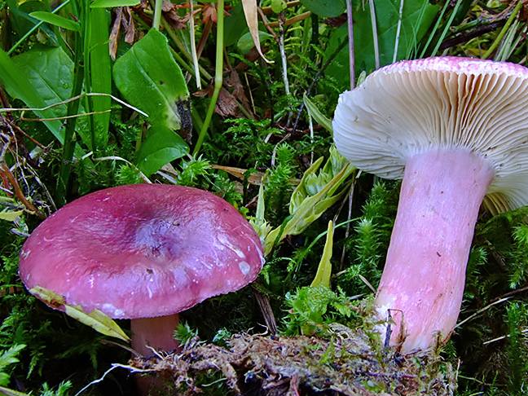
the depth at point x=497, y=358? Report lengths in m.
0.186

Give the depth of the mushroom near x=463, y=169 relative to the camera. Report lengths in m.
0.198

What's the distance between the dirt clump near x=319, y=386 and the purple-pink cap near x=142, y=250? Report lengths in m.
0.059

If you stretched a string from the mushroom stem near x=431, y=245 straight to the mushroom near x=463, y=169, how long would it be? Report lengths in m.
0.029

